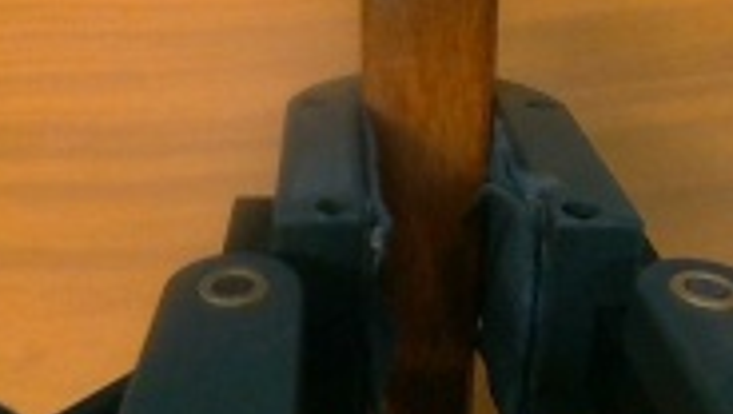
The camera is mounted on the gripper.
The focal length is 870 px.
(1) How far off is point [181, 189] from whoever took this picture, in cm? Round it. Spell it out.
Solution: fifteen centimetres
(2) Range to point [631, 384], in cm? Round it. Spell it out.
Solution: eight centimetres
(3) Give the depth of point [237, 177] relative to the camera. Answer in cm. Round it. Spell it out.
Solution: fifteen centimetres
